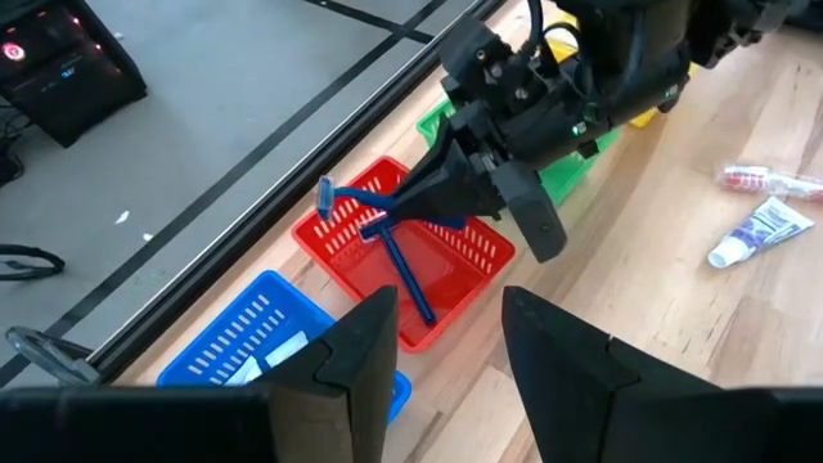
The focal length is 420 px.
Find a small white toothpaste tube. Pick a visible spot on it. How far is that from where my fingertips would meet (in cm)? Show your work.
Where the fingertips would meet: pixel (453, 308), depth ≈ 11.0 cm
Small white toothpaste tube: pixel (776, 223), depth ≈ 34.6 cm
Ahead = object depth − fingertip depth = 34.6 − 11.0 = 23.6 cm
Right of the fingertips ≈ 29.3 cm
Down from the fingertips ≈ -2.9 cm
Total distance = √(ahead² + right² + down²) = √(23.6² + 29.3² + (-2.9)²) = 37.7 cm
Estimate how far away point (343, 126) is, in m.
0.460
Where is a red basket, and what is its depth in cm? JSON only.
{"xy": [455, 259], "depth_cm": 37.4}
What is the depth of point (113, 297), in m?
1.440
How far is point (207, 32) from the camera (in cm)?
227.6
